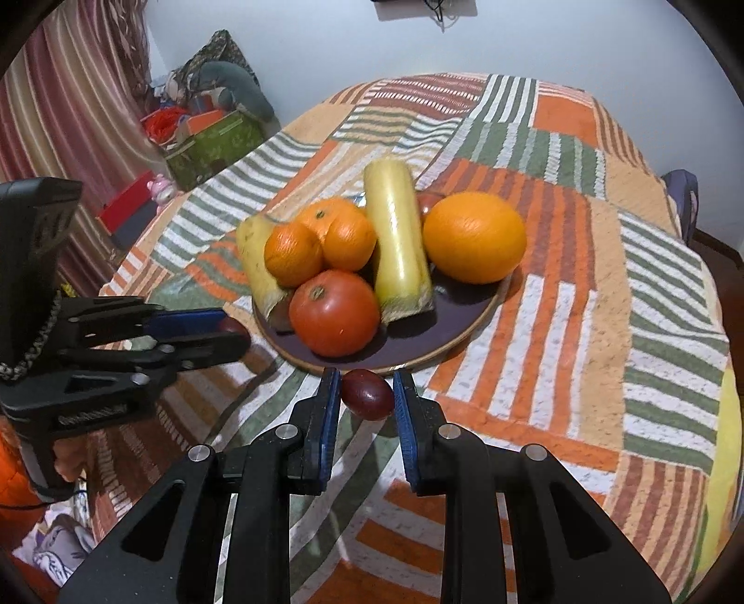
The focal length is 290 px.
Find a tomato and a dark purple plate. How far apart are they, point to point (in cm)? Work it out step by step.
Tomato: at (334, 311), depth ≈ 14.7 cm
Dark purple plate: at (409, 343), depth ≈ 16.6 cm
Offset in the image plane ≈ 4.6 cm
Depth offset = 16.6 - 14.7 = 1.9 cm
Total distance = √(offset in the image plane² + depth offset²) = √(4.6² + 1.9²) = 5.0 cm
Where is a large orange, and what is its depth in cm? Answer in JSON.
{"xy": [474, 233], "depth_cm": 14.5}
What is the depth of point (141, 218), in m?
0.767
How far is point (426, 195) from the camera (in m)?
0.205
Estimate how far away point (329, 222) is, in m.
0.189
